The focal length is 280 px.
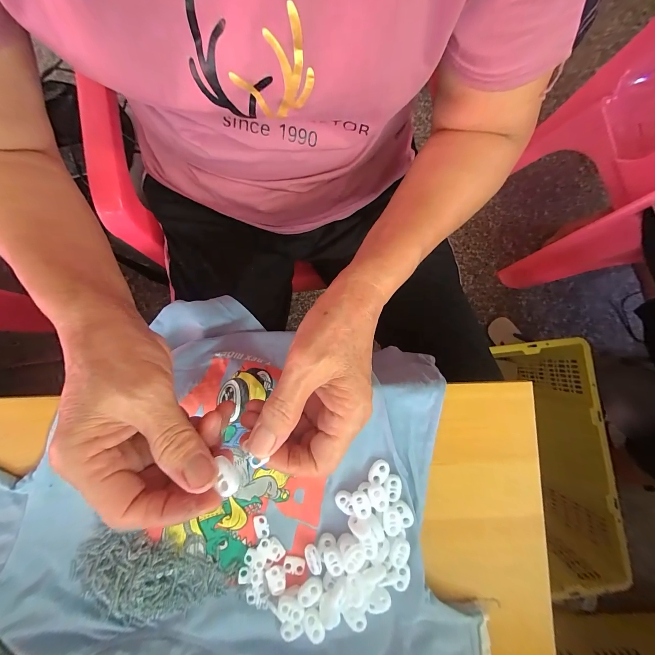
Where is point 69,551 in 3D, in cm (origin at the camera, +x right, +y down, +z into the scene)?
(-22.4, 19.4, 24.3)

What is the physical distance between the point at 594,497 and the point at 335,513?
63.0cm

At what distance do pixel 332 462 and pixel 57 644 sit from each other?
0.971 ft

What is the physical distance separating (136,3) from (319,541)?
1.269 ft

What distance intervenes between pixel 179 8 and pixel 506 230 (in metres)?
0.960

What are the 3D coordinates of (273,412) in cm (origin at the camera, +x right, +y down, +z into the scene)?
(-3.1, 5.0, 16.4)

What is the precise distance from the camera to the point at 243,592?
241 millimetres

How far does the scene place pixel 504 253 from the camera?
826 millimetres

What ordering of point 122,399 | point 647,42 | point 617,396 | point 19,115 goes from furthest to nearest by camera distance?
point 617,396 → point 647,42 → point 19,115 → point 122,399

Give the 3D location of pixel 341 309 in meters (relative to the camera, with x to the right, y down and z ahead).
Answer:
(0.009, -0.011, 0.176)

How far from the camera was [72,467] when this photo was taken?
140 mm

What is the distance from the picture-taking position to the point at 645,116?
481 mm

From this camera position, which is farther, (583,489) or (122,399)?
(583,489)

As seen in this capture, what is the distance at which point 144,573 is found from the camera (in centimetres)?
23.1

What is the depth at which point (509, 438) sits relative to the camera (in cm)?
26.2

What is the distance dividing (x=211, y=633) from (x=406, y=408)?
9.78 inches

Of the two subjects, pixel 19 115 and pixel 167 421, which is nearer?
pixel 167 421

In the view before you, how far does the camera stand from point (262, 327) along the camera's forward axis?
0.326 m

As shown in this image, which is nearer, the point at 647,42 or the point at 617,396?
the point at 647,42

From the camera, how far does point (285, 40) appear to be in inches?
6.40

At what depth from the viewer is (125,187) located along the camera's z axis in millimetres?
335

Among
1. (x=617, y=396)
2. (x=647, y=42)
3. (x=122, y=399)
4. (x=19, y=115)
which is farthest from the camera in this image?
(x=617, y=396)

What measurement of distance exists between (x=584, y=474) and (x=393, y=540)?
58.9 centimetres
